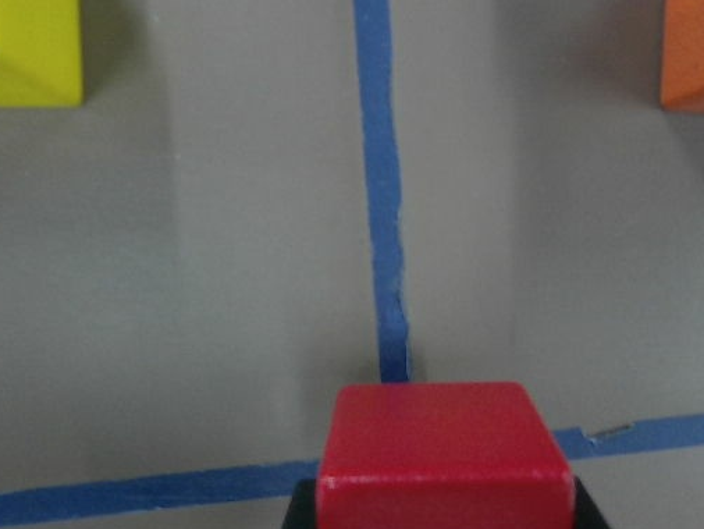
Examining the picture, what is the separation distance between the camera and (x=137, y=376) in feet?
0.597

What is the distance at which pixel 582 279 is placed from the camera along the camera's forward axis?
0.188 metres

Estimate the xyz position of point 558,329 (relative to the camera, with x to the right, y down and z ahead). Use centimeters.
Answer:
(6.1, 1.9, 18.8)

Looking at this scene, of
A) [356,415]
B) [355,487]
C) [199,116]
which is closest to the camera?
[355,487]

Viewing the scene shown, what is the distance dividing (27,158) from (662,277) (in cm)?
18.3

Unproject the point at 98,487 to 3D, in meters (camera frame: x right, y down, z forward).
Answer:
(-0.071, 0.063, 0.183)

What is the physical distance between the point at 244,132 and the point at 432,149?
0.052m

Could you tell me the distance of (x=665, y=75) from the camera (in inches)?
7.24

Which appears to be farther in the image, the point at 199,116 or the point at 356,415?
the point at 199,116

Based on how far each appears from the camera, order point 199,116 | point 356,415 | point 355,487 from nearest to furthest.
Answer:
point 355,487
point 356,415
point 199,116

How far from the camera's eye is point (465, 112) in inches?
7.22

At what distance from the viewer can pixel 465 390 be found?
0.161m

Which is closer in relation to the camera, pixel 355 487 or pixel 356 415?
pixel 355 487

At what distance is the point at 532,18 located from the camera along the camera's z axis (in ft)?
0.600

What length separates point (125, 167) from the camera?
17.9cm

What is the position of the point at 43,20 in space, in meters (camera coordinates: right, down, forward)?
(-0.069, -0.055, 0.149)

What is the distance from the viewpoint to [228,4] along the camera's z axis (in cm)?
17.8

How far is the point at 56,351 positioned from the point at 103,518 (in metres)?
0.049

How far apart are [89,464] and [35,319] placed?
4.3cm

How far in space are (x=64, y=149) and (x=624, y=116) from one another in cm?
15.7

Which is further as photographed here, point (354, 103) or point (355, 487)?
point (354, 103)

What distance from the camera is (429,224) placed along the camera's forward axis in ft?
0.605

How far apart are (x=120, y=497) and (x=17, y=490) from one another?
0.091ft
